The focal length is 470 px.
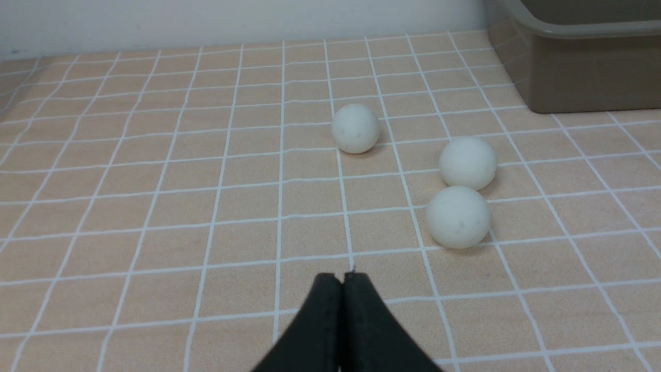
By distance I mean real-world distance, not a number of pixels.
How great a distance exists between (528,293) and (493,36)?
12.58 inches

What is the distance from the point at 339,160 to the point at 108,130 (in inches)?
8.32

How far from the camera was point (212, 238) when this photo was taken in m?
0.32

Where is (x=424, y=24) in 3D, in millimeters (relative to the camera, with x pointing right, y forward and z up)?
(107, 547, 196)

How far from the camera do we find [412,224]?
1.076ft

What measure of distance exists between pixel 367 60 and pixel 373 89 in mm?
61

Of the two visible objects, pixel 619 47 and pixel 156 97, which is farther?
pixel 156 97

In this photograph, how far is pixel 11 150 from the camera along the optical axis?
0.40 meters

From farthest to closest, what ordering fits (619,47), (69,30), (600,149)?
1. (69,30)
2. (600,149)
3. (619,47)

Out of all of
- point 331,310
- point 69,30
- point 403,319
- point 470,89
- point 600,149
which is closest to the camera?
point 331,310

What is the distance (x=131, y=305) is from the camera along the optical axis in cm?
28.5

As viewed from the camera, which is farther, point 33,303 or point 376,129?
point 376,129

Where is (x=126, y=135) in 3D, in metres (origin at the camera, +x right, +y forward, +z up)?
(-0.182, 0.413, 0.050)

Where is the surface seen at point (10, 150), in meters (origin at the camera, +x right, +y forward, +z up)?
(-0.277, 0.402, 0.036)

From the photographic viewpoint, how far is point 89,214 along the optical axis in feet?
1.12

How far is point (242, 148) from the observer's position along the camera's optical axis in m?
0.40

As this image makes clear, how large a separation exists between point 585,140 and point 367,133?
186 mm

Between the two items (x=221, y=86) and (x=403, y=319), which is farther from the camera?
(x=221, y=86)

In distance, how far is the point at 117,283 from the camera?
29.7cm

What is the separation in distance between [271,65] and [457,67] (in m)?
0.20

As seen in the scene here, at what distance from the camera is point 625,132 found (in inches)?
15.69

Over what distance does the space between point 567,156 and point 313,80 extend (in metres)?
0.25

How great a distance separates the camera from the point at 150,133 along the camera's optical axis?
1.362 ft
